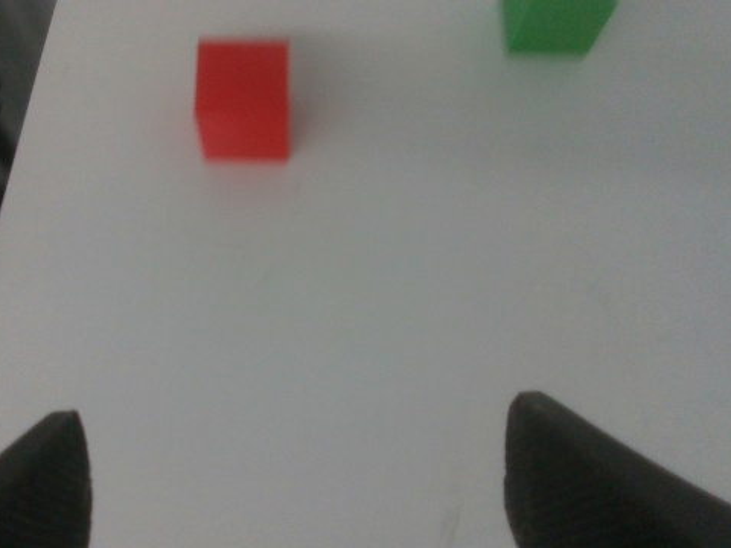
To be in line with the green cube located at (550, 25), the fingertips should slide 153 millimeters to the right.
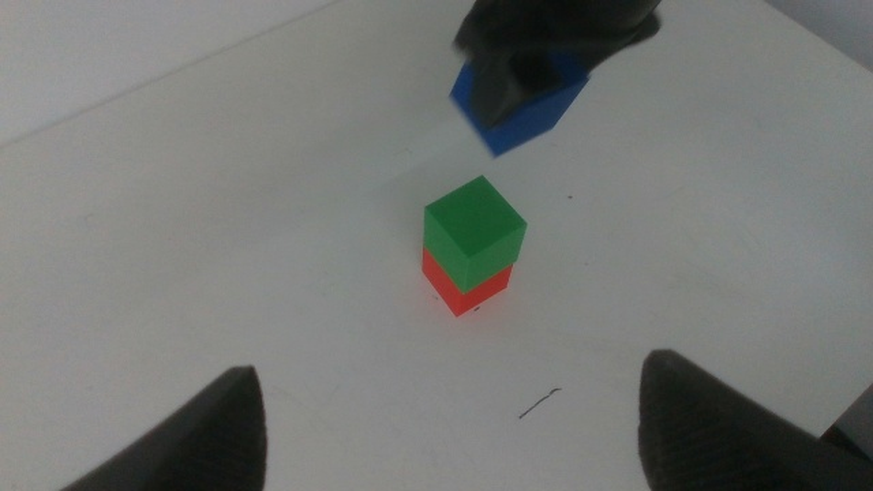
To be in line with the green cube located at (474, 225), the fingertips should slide 21 millimeters to the right.
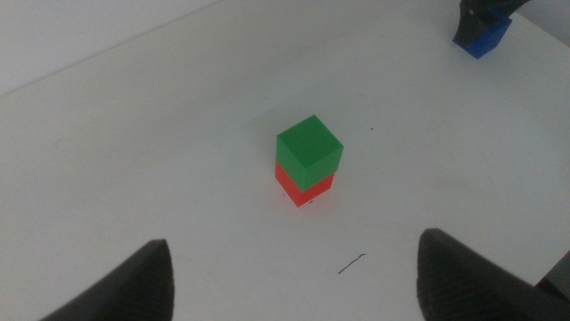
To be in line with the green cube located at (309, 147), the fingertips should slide 21 millimeters to the right.
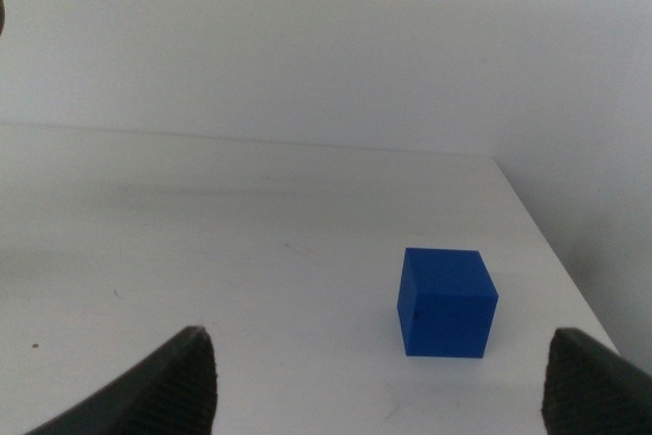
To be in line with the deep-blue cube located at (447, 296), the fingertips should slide 49 millimeters to the right.
